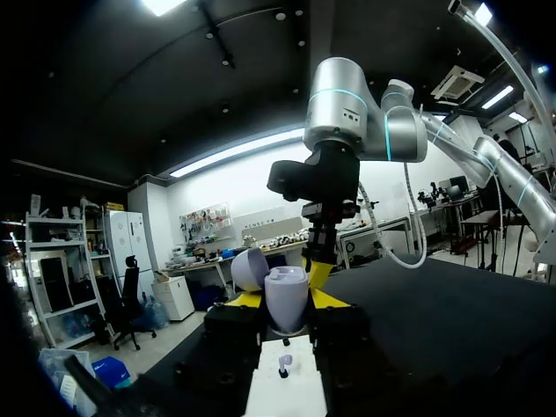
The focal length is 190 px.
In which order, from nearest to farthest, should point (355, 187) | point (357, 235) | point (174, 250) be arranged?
1. point (355, 187)
2. point (357, 235)
3. point (174, 250)

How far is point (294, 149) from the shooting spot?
333.5 cm

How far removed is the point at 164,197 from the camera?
354.8 cm

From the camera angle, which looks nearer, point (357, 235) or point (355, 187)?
point (355, 187)

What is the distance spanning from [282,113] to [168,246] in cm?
340.0

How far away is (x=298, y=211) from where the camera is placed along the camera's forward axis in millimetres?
3138

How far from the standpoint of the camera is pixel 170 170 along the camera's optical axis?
10.823 feet

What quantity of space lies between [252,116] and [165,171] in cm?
204.3

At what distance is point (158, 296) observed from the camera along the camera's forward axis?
2053mm

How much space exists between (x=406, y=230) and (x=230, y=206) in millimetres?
2919

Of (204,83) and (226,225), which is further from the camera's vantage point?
(226,225)

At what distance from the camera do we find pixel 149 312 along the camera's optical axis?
1781 mm

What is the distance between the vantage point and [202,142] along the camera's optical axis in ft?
10.593

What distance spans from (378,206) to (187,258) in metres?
3.474

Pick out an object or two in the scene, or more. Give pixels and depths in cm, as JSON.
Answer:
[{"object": "case", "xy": [286, 299], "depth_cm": 8.7}]

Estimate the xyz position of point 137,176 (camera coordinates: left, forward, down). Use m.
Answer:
(3.108, 3.200, -0.751)

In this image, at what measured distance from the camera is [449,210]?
244.6 centimetres

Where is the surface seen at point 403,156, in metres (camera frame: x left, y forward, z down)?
(-0.223, 0.270, -0.099)
